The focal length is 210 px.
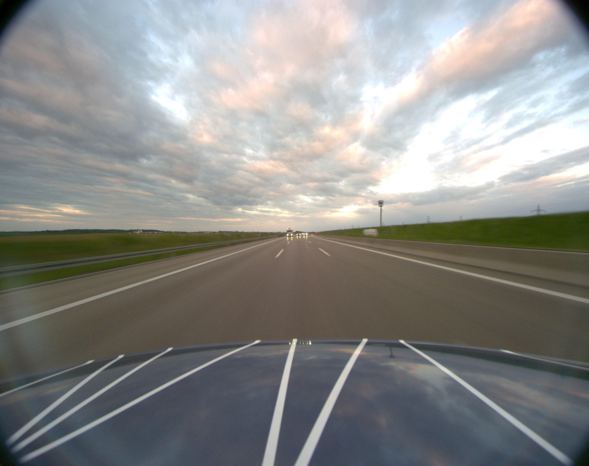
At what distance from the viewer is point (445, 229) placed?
43478mm

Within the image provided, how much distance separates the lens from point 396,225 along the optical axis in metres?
71.8

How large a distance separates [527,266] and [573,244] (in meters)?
26.3

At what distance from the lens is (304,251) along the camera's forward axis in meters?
18.8

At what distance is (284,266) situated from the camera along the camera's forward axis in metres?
10.4

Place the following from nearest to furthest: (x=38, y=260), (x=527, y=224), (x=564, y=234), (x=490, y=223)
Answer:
1. (x=38, y=260)
2. (x=564, y=234)
3. (x=527, y=224)
4. (x=490, y=223)

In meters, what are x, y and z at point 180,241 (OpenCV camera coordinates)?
(-11.60, 0.87, 21.05)

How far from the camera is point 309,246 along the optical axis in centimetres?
2439

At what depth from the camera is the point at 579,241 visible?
834 inches

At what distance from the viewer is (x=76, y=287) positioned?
7217 mm

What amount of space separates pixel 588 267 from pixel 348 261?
7.74 metres

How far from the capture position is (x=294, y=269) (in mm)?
9360

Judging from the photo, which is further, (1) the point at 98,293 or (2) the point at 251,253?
(2) the point at 251,253

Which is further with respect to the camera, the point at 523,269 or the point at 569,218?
the point at 569,218

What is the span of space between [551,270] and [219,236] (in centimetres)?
3273

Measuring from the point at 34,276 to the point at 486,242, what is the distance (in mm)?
43896

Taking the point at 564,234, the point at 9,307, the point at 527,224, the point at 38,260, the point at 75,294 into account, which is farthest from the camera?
the point at 527,224

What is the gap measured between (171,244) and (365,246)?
18654 mm

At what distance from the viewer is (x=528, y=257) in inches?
248

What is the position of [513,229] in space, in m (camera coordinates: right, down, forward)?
(31.18, -0.48, 29.44)

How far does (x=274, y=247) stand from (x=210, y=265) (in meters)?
12.3

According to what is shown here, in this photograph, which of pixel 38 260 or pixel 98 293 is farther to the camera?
pixel 38 260

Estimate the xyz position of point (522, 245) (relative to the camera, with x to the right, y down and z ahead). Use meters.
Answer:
(27.96, 1.53, 25.40)
